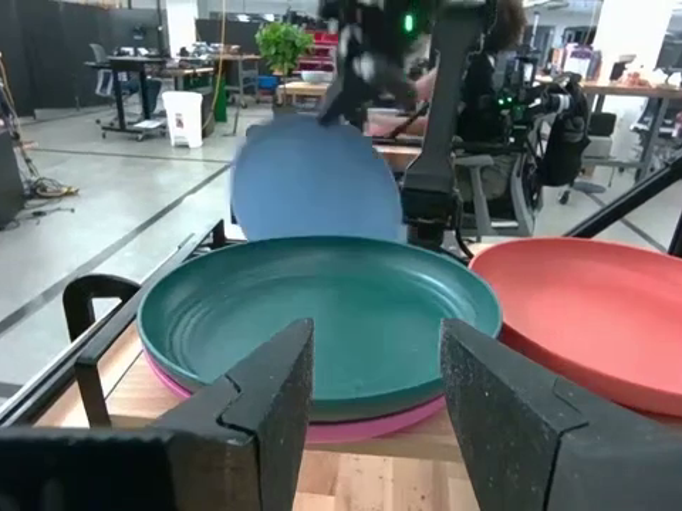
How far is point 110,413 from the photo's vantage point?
223 millimetres

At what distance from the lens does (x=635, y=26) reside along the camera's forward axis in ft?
13.76

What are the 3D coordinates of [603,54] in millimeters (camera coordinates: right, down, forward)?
(2066, -1584, 3602)

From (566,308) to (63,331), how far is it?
205.8cm

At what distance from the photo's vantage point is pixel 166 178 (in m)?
3.98

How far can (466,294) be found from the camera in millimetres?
283

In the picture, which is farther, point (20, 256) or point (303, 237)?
point (20, 256)

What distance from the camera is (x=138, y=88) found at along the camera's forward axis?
5.14 m

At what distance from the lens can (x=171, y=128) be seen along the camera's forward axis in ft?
15.88

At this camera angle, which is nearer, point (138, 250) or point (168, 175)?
point (138, 250)

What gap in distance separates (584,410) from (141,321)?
0.21 metres

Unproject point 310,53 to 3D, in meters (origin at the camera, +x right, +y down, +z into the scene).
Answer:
(-0.125, -0.830, 1.887)

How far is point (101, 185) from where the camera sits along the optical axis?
12.276ft

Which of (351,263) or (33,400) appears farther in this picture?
(33,400)

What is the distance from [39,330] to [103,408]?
203.9cm

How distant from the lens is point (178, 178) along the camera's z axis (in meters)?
4.00

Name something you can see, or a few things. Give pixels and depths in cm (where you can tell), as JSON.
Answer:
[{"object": "magenta pink plate", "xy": [370, 427], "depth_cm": 18.9}, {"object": "teal plate", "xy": [317, 318]}, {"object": "blue plate", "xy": [314, 183]}]

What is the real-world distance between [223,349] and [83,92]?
6077 millimetres
